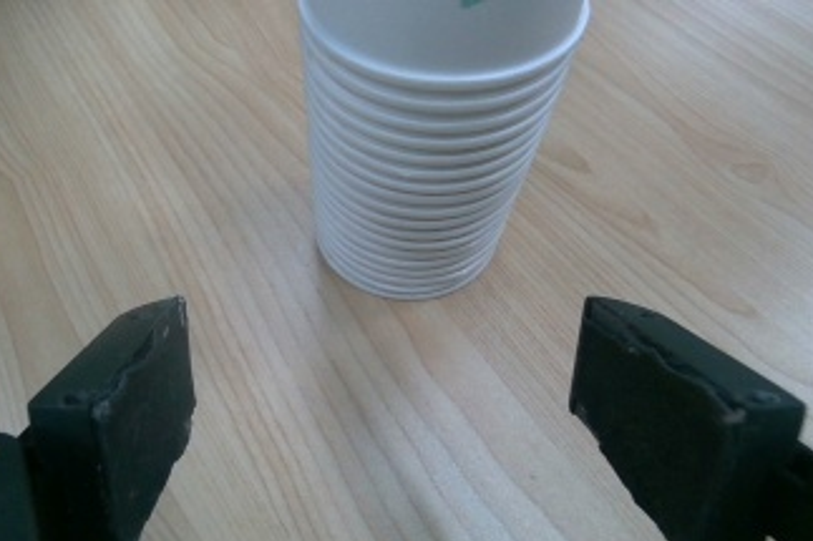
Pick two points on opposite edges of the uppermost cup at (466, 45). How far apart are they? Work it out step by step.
Real span ≈ 5.8 cm
Edges: (325, 45), (575, 45)
Span in pixels = 575 - 325 = 250 px
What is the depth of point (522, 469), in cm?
17.1
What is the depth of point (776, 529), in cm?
6.6
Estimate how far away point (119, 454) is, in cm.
6.9
